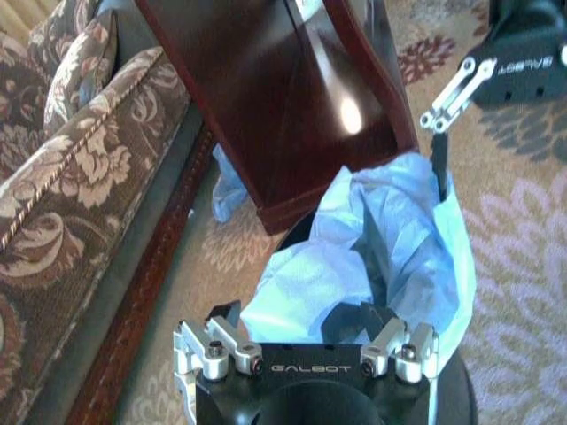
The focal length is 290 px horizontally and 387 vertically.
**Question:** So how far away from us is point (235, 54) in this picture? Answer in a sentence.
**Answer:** The distance between the lens and point (235, 54) is 0.856 m.

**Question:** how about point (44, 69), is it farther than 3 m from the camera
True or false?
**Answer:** False.

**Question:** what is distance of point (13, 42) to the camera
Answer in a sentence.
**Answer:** Relative to the camera, point (13, 42) sits at a depth of 1.219 m.

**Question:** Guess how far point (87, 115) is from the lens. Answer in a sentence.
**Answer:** The camera is separated from point (87, 115) by 0.773 m.

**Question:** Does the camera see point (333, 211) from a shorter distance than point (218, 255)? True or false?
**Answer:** True.

